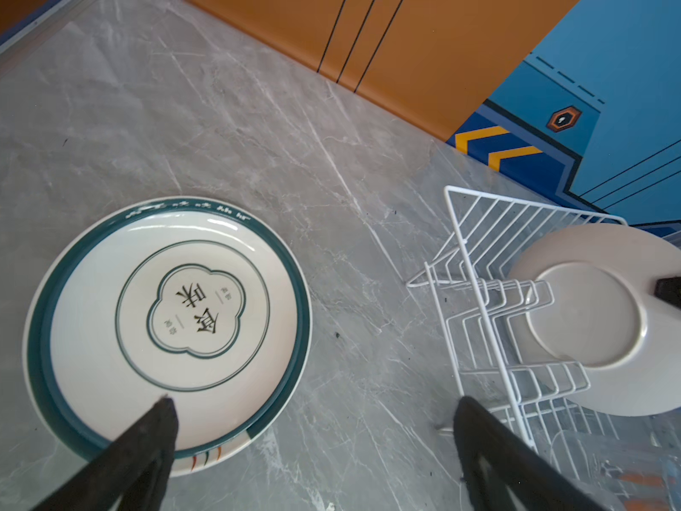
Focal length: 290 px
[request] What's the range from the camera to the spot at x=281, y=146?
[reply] about 36.9 centimetres
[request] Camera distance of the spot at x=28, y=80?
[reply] about 25.9 centimetres
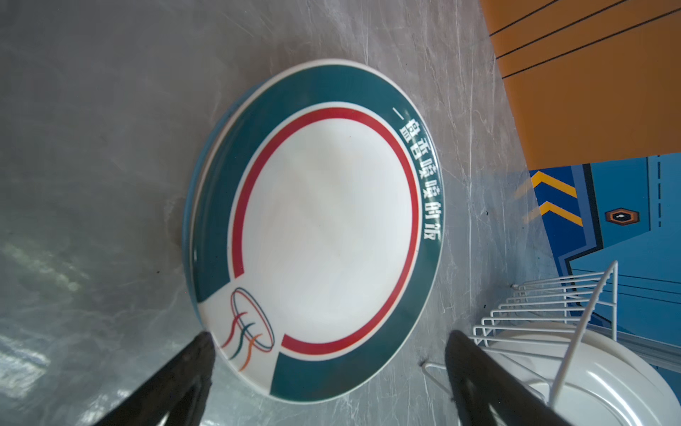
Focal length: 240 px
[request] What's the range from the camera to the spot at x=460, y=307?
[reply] about 31.0 centimetres
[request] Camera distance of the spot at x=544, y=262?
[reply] about 53.4 centimetres
